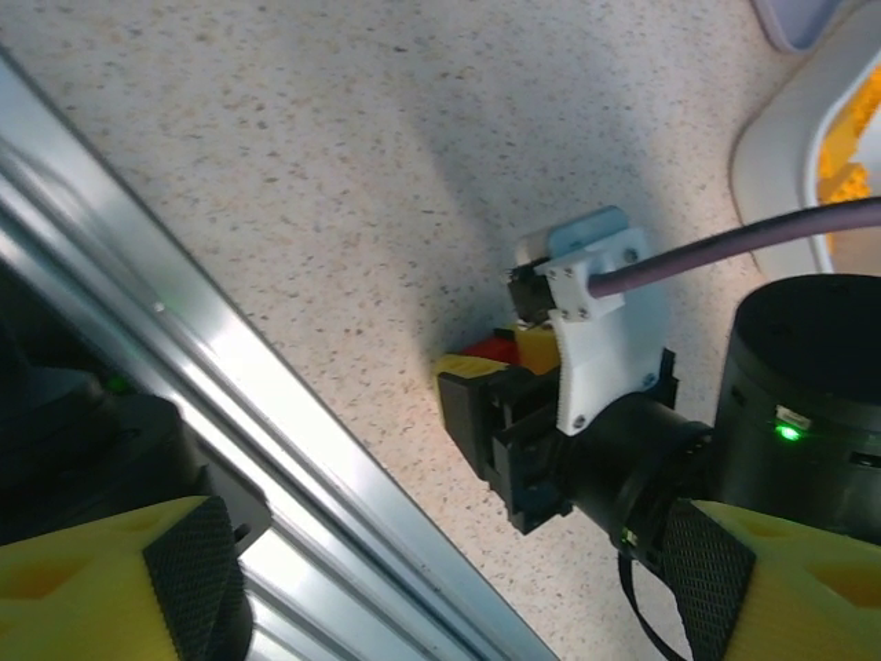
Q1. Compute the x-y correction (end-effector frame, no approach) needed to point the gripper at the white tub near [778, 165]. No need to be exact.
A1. Right: 0.22 m and up: 0.01 m.

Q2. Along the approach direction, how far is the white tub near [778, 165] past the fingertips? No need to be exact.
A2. 0.30 m.

